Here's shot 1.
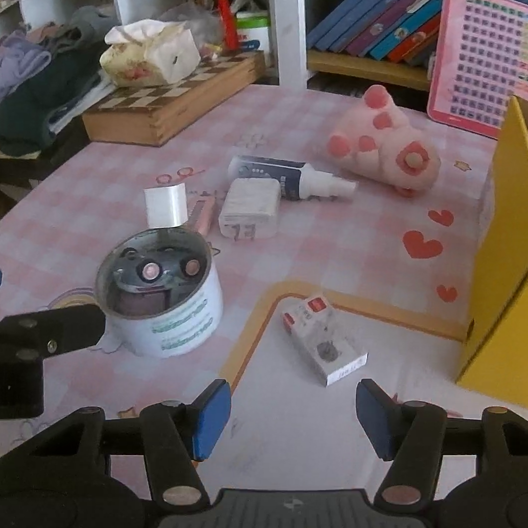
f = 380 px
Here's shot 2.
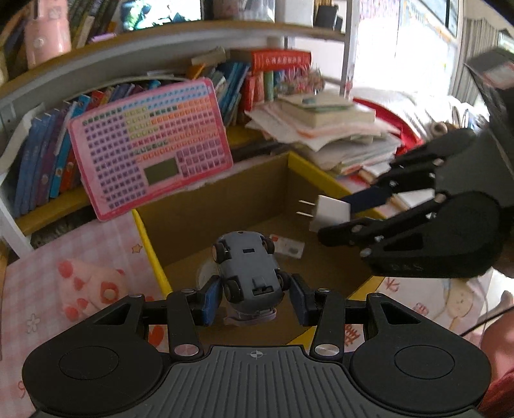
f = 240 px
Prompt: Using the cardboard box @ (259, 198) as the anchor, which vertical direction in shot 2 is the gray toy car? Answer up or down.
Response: Down

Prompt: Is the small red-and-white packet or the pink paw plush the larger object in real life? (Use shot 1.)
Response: The pink paw plush

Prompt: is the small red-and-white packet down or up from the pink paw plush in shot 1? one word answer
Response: Down

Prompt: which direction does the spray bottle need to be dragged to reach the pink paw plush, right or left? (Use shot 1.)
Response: Right

